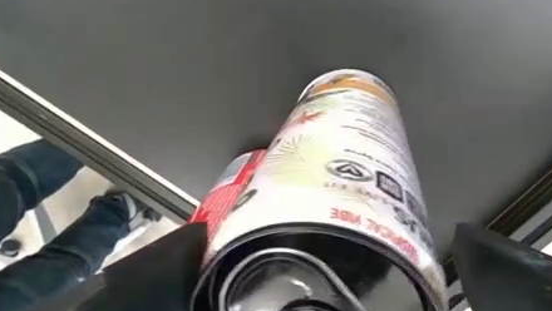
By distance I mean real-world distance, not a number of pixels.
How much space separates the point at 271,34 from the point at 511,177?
0.501 feet

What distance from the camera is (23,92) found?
0.855 ft

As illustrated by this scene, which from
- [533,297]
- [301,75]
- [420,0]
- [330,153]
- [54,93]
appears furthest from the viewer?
[54,93]

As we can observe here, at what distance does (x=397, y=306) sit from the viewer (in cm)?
8.6

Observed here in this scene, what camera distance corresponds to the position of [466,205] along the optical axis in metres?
0.232

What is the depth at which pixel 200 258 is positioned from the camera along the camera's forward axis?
0.331ft

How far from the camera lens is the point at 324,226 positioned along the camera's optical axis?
8.4cm

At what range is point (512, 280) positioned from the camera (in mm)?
81

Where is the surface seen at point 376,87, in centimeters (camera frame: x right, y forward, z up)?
(4.8, 19.4, 3.2)

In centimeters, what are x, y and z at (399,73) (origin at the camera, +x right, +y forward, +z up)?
(6.4, 21.1, 4.3)

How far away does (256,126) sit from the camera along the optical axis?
239mm

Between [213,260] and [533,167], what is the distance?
20.1cm

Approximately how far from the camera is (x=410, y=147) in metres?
0.225

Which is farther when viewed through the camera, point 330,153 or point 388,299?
point 330,153

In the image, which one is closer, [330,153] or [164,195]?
[330,153]

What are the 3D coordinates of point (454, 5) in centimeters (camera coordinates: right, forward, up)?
(8.6, 19.3, 7.2)

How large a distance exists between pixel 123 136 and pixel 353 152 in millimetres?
188

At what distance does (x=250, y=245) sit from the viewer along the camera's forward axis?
90mm

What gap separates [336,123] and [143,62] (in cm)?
14.8

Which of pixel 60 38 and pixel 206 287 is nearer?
pixel 206 287

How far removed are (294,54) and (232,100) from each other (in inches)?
1.75

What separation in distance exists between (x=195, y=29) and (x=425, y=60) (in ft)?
0.401

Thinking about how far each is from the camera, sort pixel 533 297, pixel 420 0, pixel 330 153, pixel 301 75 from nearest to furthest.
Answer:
pixel 533 297 → pixel 330 153 → pixel 420 0 → pixel 301 75
